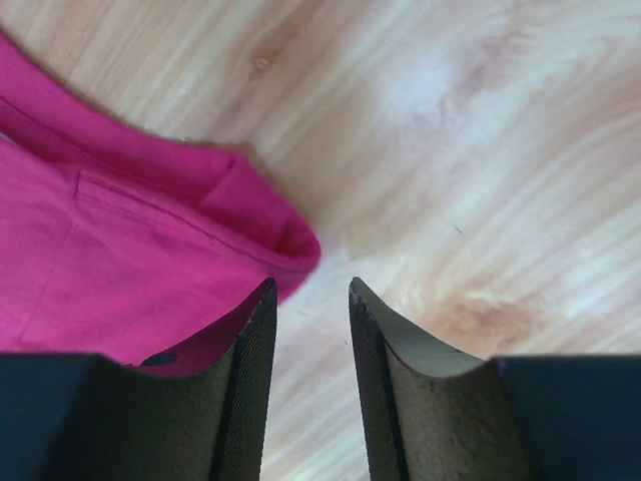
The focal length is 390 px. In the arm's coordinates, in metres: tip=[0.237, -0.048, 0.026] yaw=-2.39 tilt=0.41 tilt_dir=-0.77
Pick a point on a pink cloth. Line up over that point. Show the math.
Pink cloth: pixel (136, 235)
Where the gripper would land: (314, 276)
Gap right in the image ≈ -0.069 m
Gap up in the image ≈ 0.020 m
Image right, in the arm's axes = (cos(yaw), sin(yaw)) = (cos(-2.39), sin(-2.39)) = (-0.731, -0.683)
Image up, in the arm's axes = (-sin(yaw), cos(yaw)) = (0.683, -0.731)
Move = gap right × image right + gap up × image up = -0.069 × (-0.731, -0.683) + 0.020 × (0.683, -0.731) = (0.064, 0.033) m
Target = tip + move = (0.237, -0.048) + (0.064, 0.033) = (0.301, -0.015) m
Distance to move = √(0.064² + 0.033²) = 0.072 m
Lined up to begin with (within 0.02 m)? 0.072 ≥ 0.02, so no
